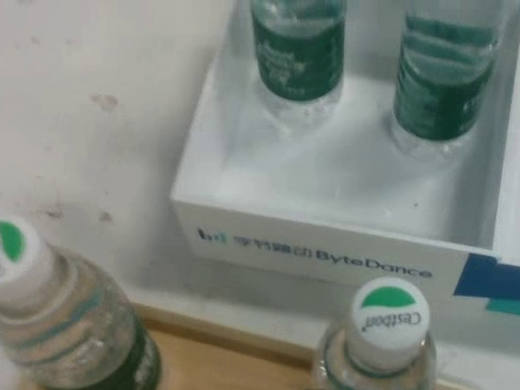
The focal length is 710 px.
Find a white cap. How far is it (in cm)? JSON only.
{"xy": [390, 316], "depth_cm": 27.9}
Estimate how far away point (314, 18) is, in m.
0.440
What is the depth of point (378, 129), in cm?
53.7
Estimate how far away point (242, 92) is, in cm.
53.7
